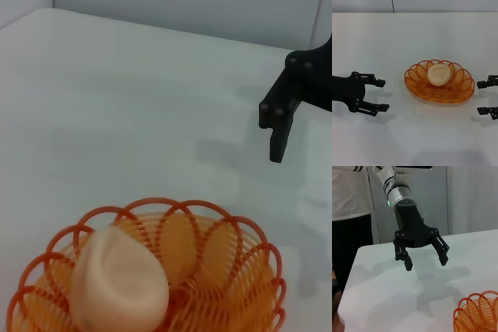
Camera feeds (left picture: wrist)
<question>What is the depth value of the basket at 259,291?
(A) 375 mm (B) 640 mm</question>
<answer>A</answer>
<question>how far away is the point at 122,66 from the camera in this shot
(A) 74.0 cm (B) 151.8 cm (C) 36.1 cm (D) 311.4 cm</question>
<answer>A</answer>
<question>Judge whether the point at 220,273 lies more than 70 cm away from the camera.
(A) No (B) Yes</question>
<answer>A</answer>
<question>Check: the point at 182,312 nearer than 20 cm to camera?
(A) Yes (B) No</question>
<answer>B</answer>
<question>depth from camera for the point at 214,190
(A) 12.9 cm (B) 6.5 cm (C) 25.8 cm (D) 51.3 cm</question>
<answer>D</answer>
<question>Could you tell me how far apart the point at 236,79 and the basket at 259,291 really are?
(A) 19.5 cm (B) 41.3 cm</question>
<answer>B</answer>
